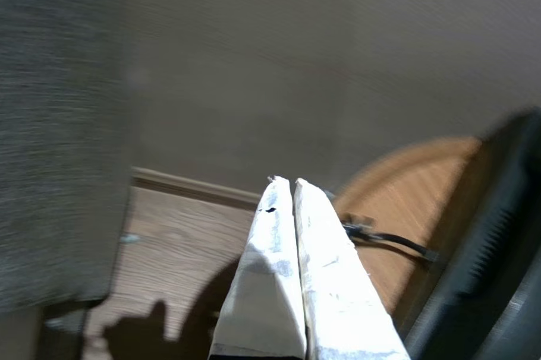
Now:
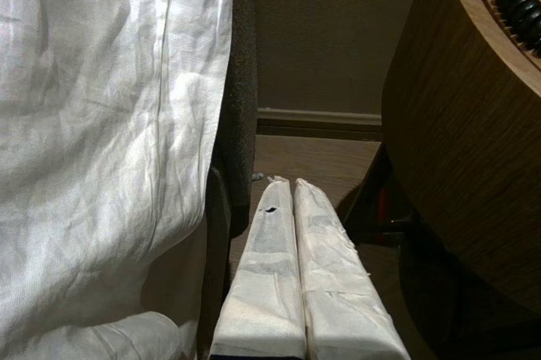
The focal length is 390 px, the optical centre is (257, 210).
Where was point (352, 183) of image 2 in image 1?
[228, 258]
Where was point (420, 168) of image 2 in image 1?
out of view
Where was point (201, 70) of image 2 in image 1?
out of view
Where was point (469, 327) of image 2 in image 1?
out of view
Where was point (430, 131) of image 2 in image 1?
out of view
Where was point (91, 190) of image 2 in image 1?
out of view
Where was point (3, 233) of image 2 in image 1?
out of view
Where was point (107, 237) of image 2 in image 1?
out of view
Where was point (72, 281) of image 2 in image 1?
out of view
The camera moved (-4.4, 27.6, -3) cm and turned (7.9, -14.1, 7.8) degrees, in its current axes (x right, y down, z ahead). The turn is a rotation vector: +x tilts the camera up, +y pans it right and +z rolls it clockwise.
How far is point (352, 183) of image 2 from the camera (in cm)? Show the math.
Same point in image 1: (228, 258)
Lens distortion: small
Corrected for the turn = (228, 258) rotated by (-7.9, 14.1, -7.8) degrees = (336, 312)
Shift in y = 312 - 183 = 129 px
Pixels from centre = 312 - 210 = 102 px
Depth = (focal length * move down - pixels from centre * move ahead) / shift = (390 * 27.6 - 102 * (-3)) / 129 = (10764 - (-306)) / 129 = 11070 / 129 = 85.8 cm
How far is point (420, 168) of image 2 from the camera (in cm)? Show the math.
Same point in image 1: out of view, so can't triangulate
Depth ~ 32.9 cm
